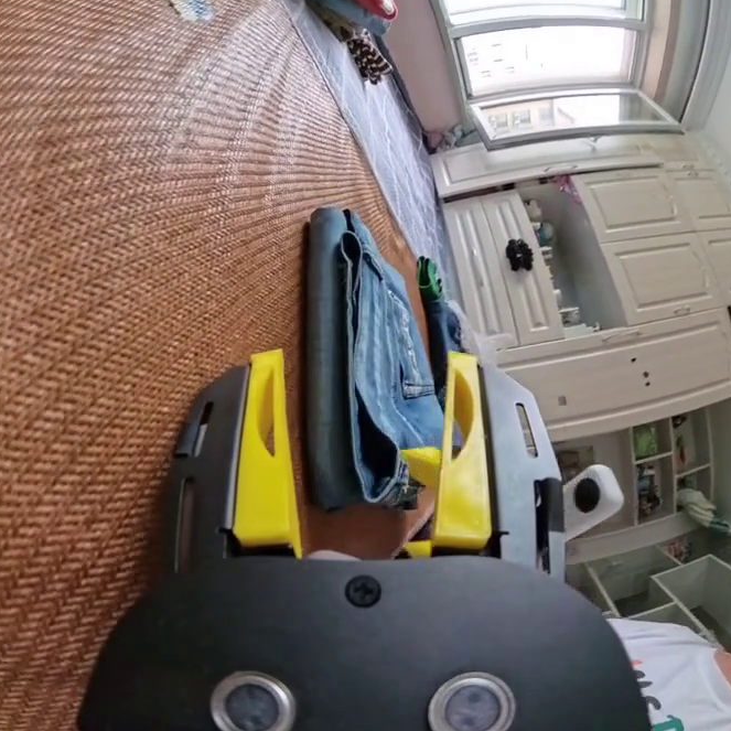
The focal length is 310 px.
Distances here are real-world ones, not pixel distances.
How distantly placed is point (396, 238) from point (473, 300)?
147.4 cm

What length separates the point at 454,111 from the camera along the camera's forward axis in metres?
2.283

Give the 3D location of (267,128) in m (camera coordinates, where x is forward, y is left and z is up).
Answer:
(0.251, 0.102, 0.241)

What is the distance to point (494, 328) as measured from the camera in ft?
6.826

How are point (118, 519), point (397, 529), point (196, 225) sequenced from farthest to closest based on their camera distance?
point (397, 529)
point (196, 225)
point (118, 519)

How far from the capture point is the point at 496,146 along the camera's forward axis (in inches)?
84.40

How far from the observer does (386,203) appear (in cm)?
83.4

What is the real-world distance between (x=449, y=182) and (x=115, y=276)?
286.3 cm

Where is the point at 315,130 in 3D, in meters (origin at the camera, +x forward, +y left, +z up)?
(0.386, 0.076, 0.356)

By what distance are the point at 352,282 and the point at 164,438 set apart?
0.732ft

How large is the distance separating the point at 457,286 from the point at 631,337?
1.355 m

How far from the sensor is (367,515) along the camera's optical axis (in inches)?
14.76

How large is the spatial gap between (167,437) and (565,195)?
10.194 feet

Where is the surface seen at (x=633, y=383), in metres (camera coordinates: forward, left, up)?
(1.631, -1.816, -0.142)

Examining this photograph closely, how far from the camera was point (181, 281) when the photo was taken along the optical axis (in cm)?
15.3

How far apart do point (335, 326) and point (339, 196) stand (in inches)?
11.08

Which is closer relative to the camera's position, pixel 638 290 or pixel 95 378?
pixel 95 378

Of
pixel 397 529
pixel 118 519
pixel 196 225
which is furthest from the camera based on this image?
pixel 397 529

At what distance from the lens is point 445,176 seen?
2389 millimetres

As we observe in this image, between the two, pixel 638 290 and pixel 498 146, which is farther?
pixel 498 146

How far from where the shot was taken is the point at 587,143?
1876mm

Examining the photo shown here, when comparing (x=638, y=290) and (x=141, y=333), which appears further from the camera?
(x=638, y=290)

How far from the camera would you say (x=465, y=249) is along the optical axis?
2.258 metres
